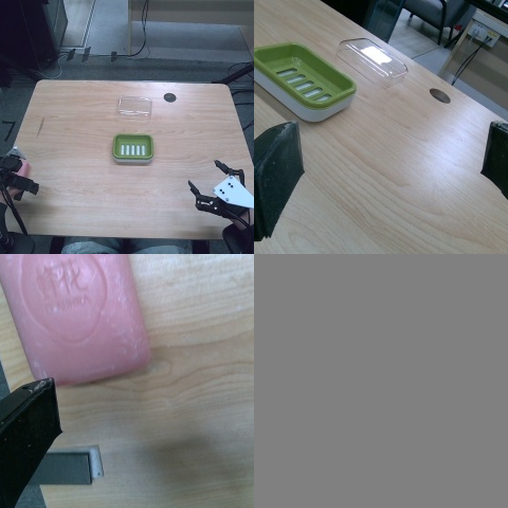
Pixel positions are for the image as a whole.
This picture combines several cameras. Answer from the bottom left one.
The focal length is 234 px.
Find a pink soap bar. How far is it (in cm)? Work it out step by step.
Position in the image: (71, 313)
Edges: (14, 324), (136, 295)
Apparent size = √((136 - 14)² + (324 - 295)²) = 125 px
Real size ≈ 5.1 cm
Depth = focal length · real size / apparent size = 234 · 5.1 / 125 = 9.5 cm
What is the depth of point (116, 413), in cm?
13.3
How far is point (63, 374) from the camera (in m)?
0.099
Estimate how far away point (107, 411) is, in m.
0.133
